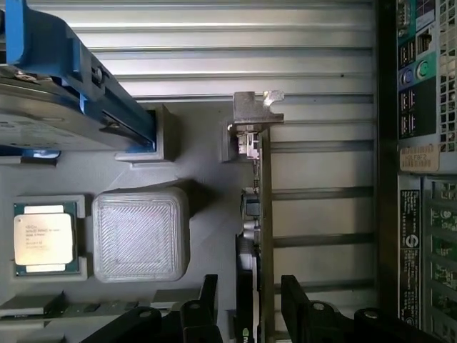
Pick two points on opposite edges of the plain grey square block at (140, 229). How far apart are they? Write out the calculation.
True size ≈ 2.8 cm
Endpoints: (140, 188), (142, 280)
Size in pixels = sqrt((142 - 140)^2 + (280 - 188)^2) = 92 px
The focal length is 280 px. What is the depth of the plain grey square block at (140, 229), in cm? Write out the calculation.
Distance = focal length * true size / size in pixels = 280 * 2.8 / 92 = 8.5 cm
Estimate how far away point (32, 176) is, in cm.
21.7
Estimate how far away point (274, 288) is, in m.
0.23
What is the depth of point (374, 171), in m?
0.23
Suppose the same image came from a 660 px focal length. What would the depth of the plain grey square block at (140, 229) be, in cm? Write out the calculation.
Distance = focal length * true size / size in pixels = 660 * 2.8 / 92 = 20.1 cm
